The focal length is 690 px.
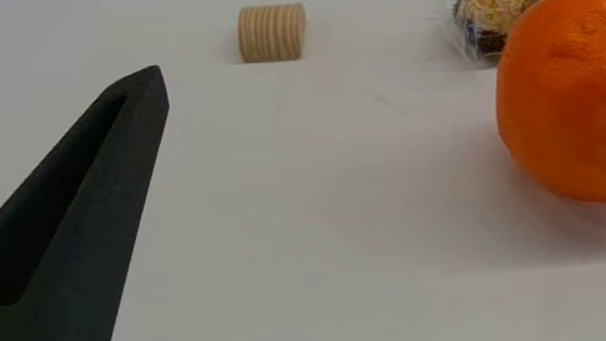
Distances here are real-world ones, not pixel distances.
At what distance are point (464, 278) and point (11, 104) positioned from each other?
0.24 m

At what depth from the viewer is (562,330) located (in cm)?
21.9

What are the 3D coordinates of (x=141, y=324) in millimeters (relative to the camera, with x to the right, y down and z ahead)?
(-54, 52, 249)

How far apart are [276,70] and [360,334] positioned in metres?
0.15

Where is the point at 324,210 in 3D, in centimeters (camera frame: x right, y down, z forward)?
(0.9, 1.5, 27.2)

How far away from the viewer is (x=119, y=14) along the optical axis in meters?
0.40

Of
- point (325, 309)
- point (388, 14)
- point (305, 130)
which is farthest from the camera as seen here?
point (388, 14)

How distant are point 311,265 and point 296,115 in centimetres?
8.4

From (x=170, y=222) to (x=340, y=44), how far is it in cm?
12.8

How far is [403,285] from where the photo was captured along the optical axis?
0.24m

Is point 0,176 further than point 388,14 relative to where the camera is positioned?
No

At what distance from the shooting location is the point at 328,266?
0.828 ft

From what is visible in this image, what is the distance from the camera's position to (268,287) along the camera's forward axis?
25.1 centimetres

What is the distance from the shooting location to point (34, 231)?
0.09 m

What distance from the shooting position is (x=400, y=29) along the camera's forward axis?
0.35 metres

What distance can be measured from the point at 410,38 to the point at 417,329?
0.539 feet

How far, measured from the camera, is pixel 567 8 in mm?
218

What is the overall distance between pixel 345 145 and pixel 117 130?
0.20 m

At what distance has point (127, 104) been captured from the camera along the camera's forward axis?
0.364ft

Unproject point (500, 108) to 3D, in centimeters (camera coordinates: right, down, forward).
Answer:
(7.1, -2.2, 24.2)

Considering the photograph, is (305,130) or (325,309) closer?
(325,309)

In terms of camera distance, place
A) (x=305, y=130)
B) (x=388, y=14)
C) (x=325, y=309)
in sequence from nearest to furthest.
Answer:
(x=325, y=309)
(x=305, y=130)
(x=388, y=14)
